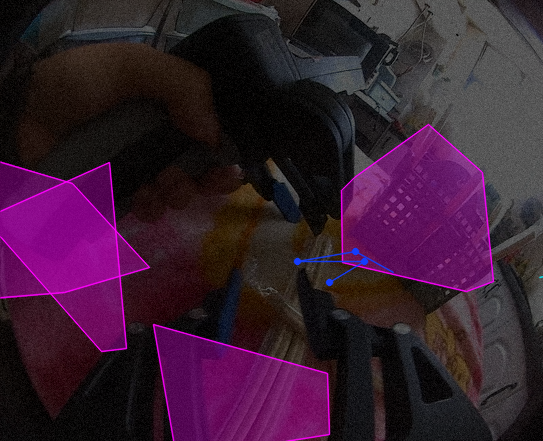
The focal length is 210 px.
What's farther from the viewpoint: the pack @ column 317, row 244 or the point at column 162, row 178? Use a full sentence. Between the point at column 162, row 178 and the pack @ column 317, row 244, the one that lies farther from the camera is the pack @ column 317, row 244.
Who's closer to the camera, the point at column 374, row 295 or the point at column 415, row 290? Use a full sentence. When the point at column 374, row 295 and the point at column 415, row 290 are compared by distance to the camera, the closer is the point at column 374, row 295.
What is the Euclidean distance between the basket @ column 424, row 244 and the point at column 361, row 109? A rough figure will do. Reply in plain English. Straight-line distance, the basket @ column 424, row 244 to the point at column 361, row 109: 1659mm.
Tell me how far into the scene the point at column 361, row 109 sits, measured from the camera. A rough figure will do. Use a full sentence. Looking through the camera, the point at column 361, row 109 is about 1405mm away.
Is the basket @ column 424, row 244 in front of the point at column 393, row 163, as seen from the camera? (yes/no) yes
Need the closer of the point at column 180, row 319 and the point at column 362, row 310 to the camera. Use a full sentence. Between the point at column 180, row 319 and the point at column 362, row 310, the one closer to the camera is the point at column 180, row 319.
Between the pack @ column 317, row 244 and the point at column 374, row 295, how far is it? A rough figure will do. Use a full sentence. Measured in 3D, the distance from the point at column 374, row 295 to the pack @ column 317, row 244 is 79mm.
